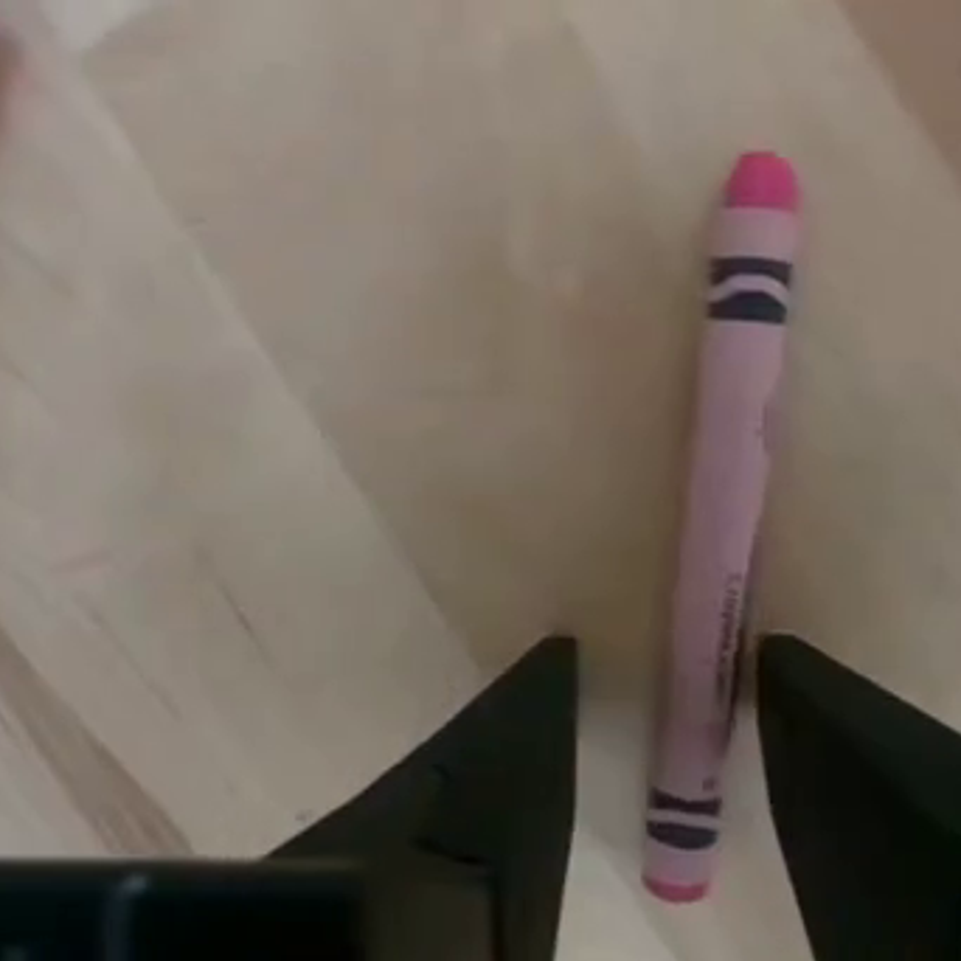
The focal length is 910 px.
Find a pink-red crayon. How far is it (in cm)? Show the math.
Pixel: (760, 214)
Endpoints: (668, 900), (768, 157)
Size in the image = sqrt((768 - 668)**2 + (900 - 157)**2) = 750 px
Real size ~ 8.7 cm
Distance from the camera = focal length * real size / size in the image = 910 * 8.7 / 750 = 10.6 cm
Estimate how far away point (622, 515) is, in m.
0.10
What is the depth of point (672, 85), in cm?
9.5
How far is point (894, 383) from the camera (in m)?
0.10
